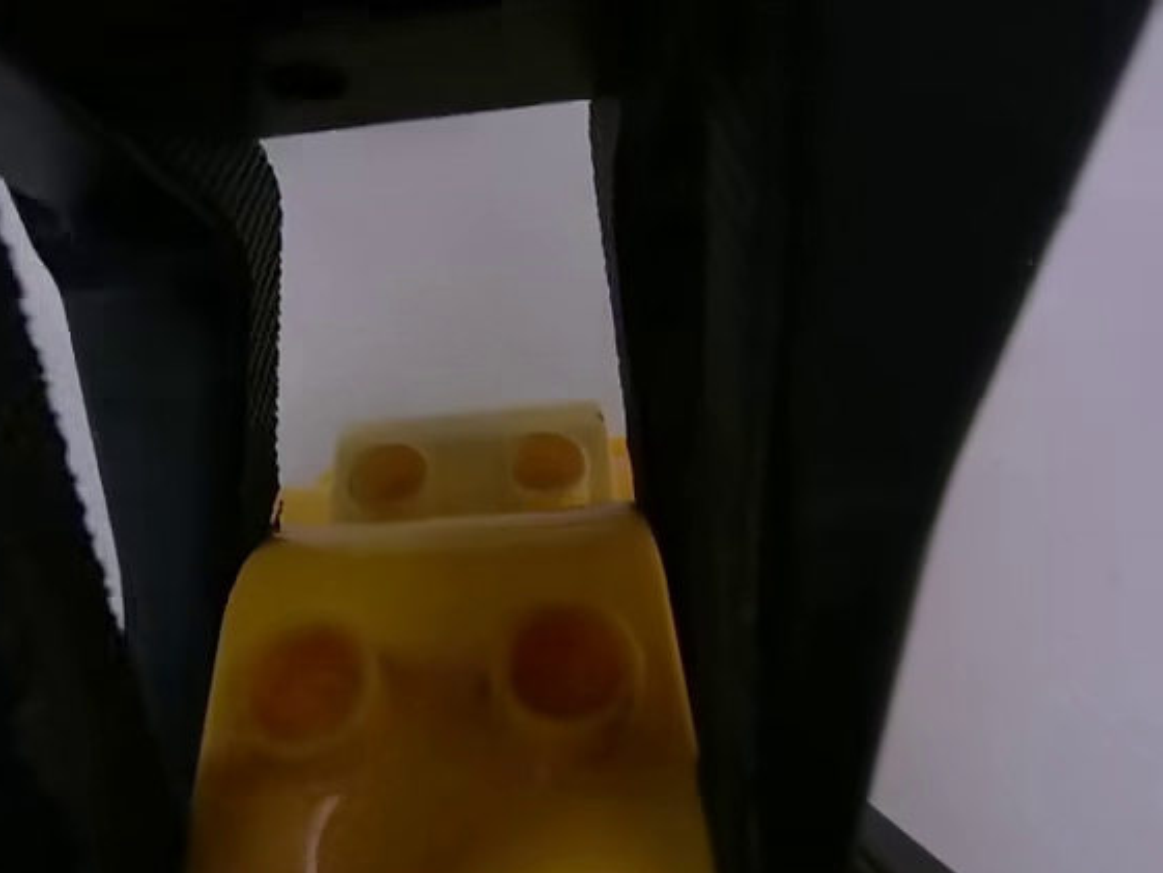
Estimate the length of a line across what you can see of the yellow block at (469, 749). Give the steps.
True size ≈ 3.5 cm
Endpoints: (204, 749), (693, 749)
Apparent size = 693 − 204 = 489 px
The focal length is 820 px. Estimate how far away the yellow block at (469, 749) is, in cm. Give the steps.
Distance from the camera = focal length × true size ÷ apparent size = 820 × 3.5 ÷ 489 = 5.9 cm
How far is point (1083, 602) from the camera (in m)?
0.118
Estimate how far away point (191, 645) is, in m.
0.061
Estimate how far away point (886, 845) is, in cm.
7.1
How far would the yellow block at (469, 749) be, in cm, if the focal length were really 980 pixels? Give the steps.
Distance from the camera = focal length × true size ÷ apparent size = 980 × 3.5 ÷ 489 = 7.0 cm
